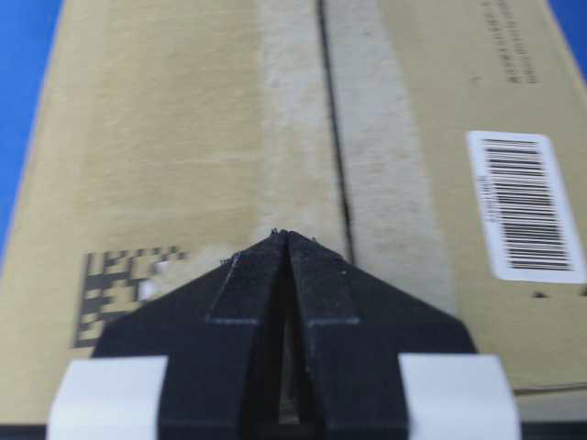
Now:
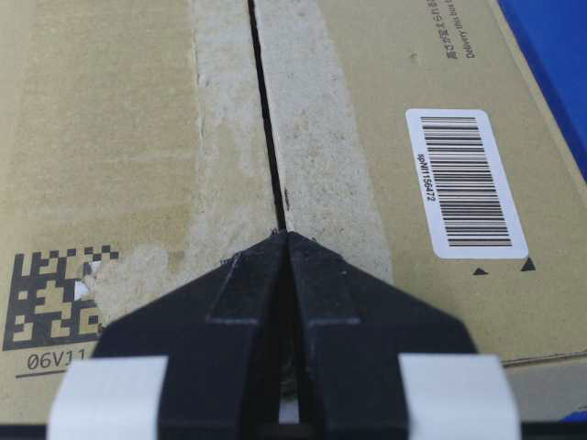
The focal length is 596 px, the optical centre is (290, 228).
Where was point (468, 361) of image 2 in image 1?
on the gripper
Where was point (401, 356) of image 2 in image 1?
on the gripper
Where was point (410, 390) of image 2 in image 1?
on the gripper
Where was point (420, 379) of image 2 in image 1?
on the gripper
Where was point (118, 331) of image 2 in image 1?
on the gripper
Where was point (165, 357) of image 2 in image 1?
on the gripper
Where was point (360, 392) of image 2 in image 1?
on the gripper
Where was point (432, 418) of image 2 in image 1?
on the gripper
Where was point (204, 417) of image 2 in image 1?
on the gripper
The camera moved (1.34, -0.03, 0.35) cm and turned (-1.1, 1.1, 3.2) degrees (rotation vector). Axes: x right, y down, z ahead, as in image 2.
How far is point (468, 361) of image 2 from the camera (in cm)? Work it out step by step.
Same point in image 1: it moves with the camera, so can't triangulate
Depth ≈ 8.2 cm
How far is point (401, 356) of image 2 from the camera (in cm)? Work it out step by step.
Same point in image 1: it moves with the camera, so can't triangulate
Depth ≈ 8.4 cm
